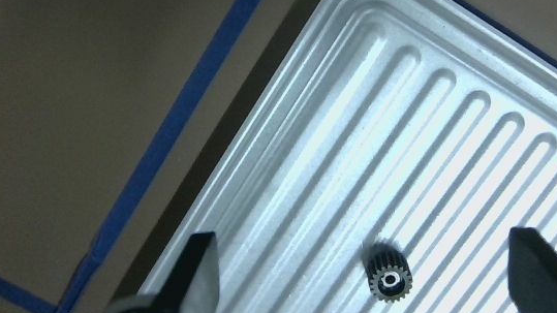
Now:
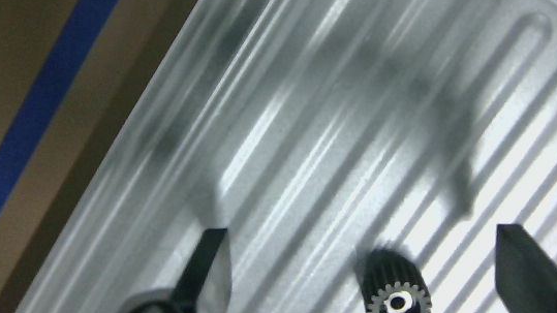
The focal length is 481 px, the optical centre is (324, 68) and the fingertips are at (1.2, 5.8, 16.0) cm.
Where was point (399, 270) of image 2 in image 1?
[391, 257]
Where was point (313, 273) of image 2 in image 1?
[334, 259]
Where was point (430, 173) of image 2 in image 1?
[412, 193]
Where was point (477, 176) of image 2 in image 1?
[443, 196]
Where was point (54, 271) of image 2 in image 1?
[171, 251]
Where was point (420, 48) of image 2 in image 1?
[404, 113]
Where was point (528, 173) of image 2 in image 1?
[476, 194]
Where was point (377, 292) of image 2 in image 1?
[376, 272]
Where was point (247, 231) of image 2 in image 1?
[290, 231]
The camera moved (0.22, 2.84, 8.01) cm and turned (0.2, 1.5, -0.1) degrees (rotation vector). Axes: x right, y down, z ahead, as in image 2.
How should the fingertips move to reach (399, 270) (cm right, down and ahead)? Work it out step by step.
In image 1: (391, 257)
Lens distortion: small
Corrected for the turn = (391, 257) rotated by (-0.2, -1.5, 0.1) degrees = (378, 258)
Parallax in x = 378 − 399 = -21 px
Pixels from centre = 378 − 324 = 54 px
Depth = (focal length × move right − pixels from centre × move ahead) / parallax = (481 × 0.22 − 54 × 8.01) / (-21) = (105.82 − 432.54) / (-21) = -326.72 / (-21) = 15.6 cm
Right of the camera = (x − centre x) × depth / focal length = (399 − 324) × 15.6 / 481 = 2.4 cm
Down from the camera = (y − centre y) × depth / focal length = (270 − 68) × 15.6 / 481 = 6.6 cm
From the fingertips = (right, down, depth) − fingertips = (2.4, 6.6, 15.6) − (1.2, 5.8, 16.0) = (1.2, 0.8, -0.4) cm
Between the fingers? yes
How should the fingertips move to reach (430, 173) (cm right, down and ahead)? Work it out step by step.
In image 1: (412, 193)
Lens distortion: small
Corrected for the turn = (412, 193) rotated by (-0.2, -1.5, 0.1) degrees = (399, 194)
Parallax in x = 399 − 430 = -31 px
Pixels from centre = 399 − 324 = 75 px
Depth = (focal length × move right − pixels from centre × move ahead) / parallax = (481 × 0.22 − 75 × 8.01) / (-31) = (105.82 − 600.75) / (-31) = -494.93 / (-31) = 16.0 cm
Right of the camera = (x − centre x) × depth / focal length = (430 − 324) × 16.0 / 481 = 3.5 cm
Down from the camera = (y − centre y) × depth / focal length = (173 − 68) × 16.0 / 481 = 3.5 cm
From the fingertips = (right, down, depth) − fingertips = (3.5, 3.5, 16.0) − (1.2, 5.8, 16.0) = (2.3, -2.3, 0.0) cm
Between the fingers? no
